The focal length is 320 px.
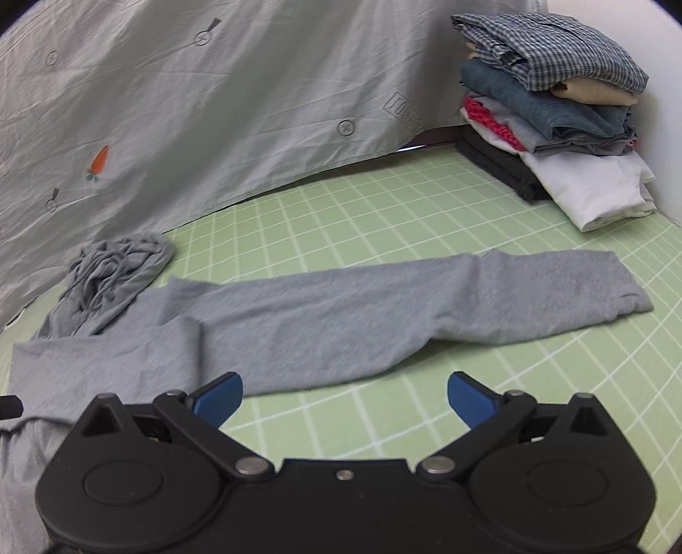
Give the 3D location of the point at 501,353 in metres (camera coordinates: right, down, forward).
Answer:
(0.120, 0.045, 0.225)

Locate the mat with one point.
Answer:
[426, 204]

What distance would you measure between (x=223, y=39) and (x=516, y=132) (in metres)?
0.446

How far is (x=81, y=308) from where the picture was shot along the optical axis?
34.2 cm

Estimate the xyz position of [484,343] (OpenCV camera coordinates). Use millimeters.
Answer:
(107, 37, 231)

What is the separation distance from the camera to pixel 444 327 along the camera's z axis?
22.6 centimetres

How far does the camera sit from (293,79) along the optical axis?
414mm

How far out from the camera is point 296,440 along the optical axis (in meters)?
0.203

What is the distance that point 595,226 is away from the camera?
0.985 feet

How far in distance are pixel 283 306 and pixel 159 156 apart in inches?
14.32

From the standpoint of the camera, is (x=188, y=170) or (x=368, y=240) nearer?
(x=368, y=240)

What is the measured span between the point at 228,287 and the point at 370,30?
1.447 feet

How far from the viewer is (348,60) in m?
0.401

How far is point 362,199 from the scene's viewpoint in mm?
437

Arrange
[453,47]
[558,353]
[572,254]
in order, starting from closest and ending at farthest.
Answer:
[558,353] → [572,254] → [453,47]

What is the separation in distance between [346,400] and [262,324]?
0.371 feet

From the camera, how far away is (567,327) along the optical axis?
222mm

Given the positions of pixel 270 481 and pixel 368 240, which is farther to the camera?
pixel 368 240
